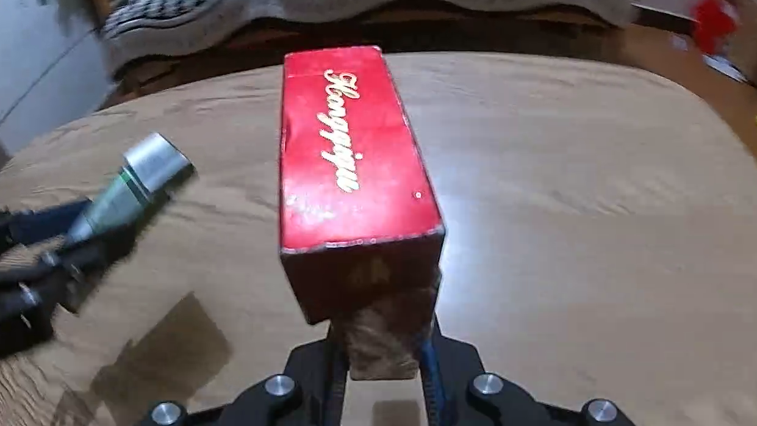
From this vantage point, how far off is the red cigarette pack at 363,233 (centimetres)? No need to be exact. Around 5 centimetres
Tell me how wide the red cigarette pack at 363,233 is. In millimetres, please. Around 25 millimetres
